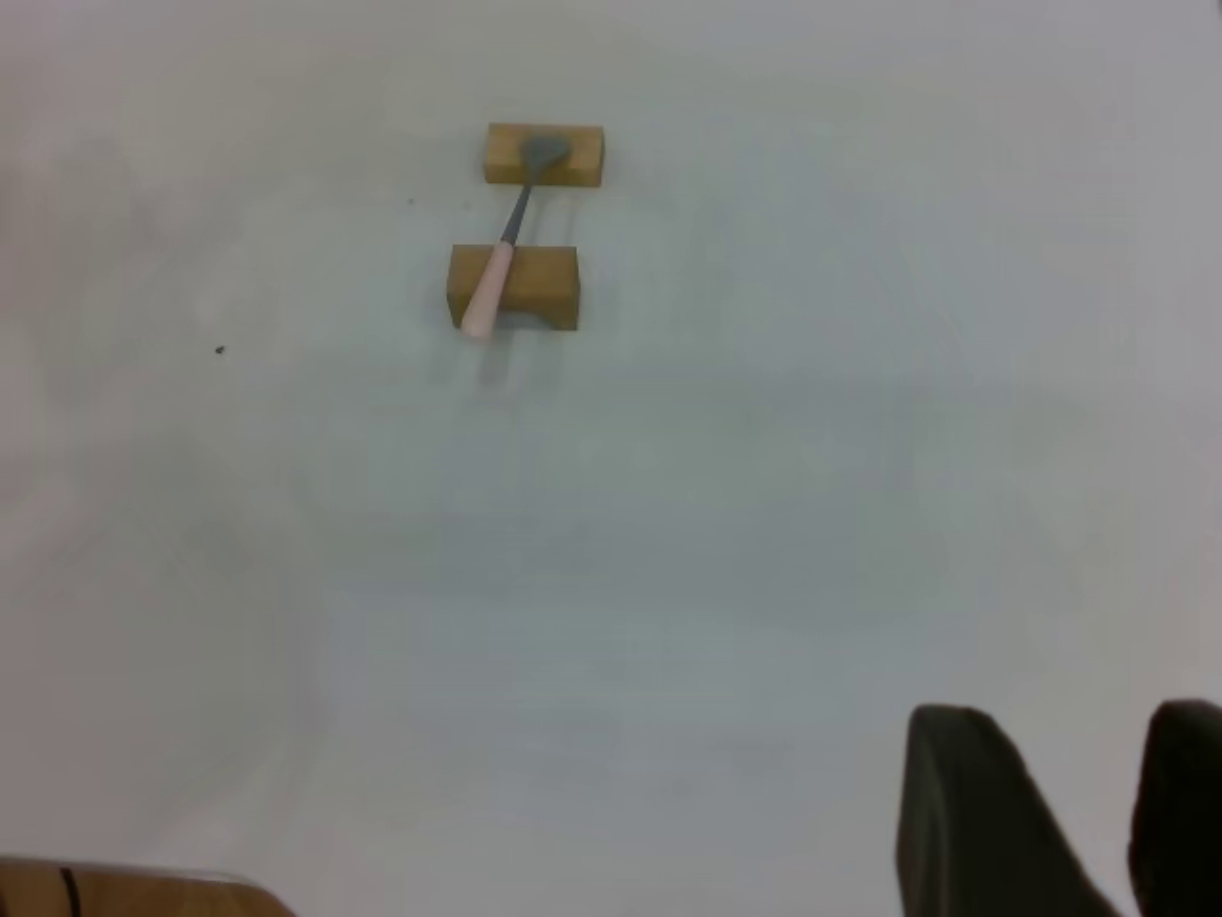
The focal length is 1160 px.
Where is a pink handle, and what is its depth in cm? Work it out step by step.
Position in the image: (482, 314)
Endpoints: (474, 336), (505, 242)
Size in the image = sqrt((505 - 474)**2 + (336 - 242)**2) = 99 px
True size ~ 5.0 cm
Distance = focal length * true size / size in the image = 1160 * 5.0 / 99 = 58.6 cm
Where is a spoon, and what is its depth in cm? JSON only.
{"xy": [541, 151], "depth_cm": 61.4}
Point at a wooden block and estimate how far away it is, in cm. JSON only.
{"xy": [579, 170], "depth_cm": 61.2}
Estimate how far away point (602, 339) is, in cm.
57.3
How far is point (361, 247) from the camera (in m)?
0.601
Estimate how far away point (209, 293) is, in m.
0.587
